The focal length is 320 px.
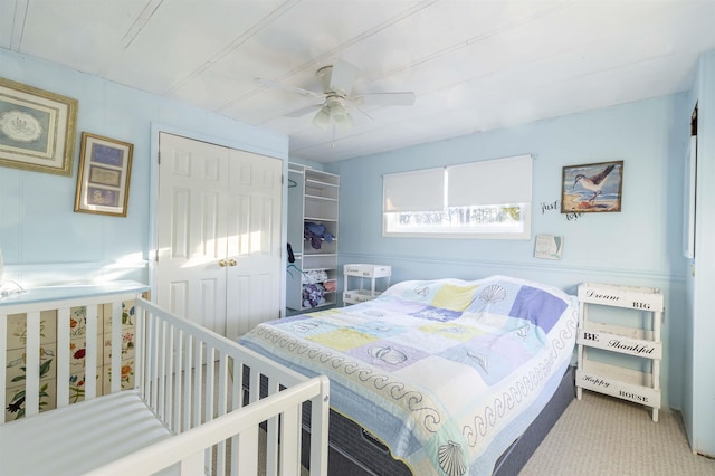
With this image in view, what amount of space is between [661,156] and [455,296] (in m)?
1.83

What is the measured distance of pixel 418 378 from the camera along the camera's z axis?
4.69 ft

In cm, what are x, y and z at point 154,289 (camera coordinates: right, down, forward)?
(-165, 42, 264)

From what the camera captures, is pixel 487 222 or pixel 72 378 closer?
pixel 72 378

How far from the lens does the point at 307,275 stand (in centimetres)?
412

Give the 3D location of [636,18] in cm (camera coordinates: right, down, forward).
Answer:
(137, -108, 160)

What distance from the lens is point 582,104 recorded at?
257 cm

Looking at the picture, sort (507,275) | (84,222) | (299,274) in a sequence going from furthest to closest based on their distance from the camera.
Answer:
1. (299,274)
2. (507,275)
3. (84,222)

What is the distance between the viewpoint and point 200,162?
2914mm

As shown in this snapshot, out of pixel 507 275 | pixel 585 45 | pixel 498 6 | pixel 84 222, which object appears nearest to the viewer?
pixel 498 6

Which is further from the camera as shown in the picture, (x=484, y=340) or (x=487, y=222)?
(x=487, y=222)

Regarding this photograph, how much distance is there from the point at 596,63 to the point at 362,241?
293 centimetres

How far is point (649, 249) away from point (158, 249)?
3.83 meters

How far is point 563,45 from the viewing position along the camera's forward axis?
1.82 metres

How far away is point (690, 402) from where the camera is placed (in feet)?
6.40

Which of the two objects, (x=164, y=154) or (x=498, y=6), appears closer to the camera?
(x=498, y=6)

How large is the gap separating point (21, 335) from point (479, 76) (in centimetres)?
315

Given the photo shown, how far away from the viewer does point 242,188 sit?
3.20 meters

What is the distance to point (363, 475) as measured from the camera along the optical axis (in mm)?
1354

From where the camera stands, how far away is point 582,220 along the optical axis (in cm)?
269

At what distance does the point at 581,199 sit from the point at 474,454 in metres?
2.32

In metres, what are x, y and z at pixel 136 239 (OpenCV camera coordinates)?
(-1.74, 0.01, 2.56)

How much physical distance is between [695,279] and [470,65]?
1814mm
